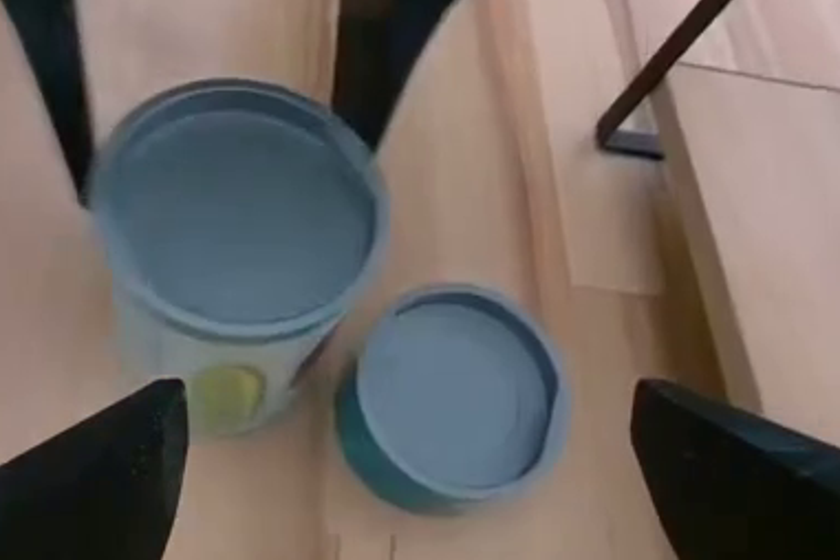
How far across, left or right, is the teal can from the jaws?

right by 1.8 cm

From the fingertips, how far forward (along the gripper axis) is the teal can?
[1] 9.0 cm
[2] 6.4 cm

[1] 9.0 cm

